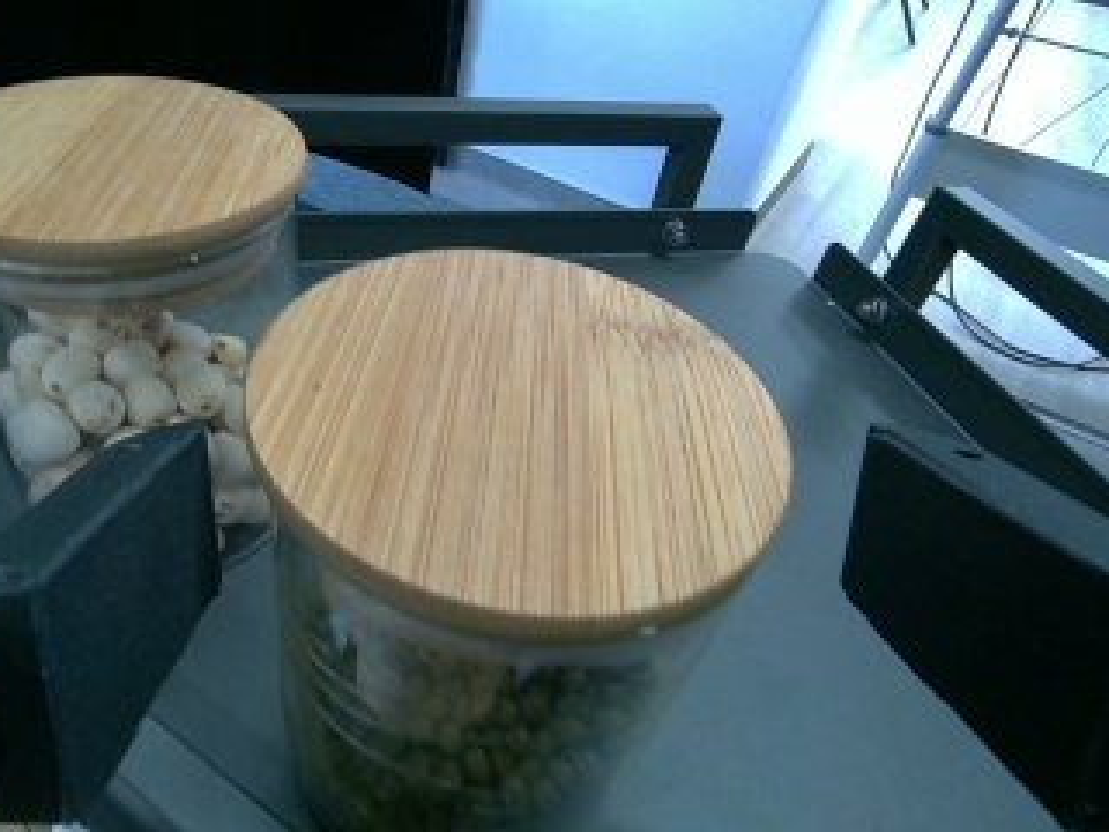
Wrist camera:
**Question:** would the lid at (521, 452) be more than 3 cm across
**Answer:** Yes

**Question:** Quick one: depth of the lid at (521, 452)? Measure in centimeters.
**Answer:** 8.5 cm, roughly.

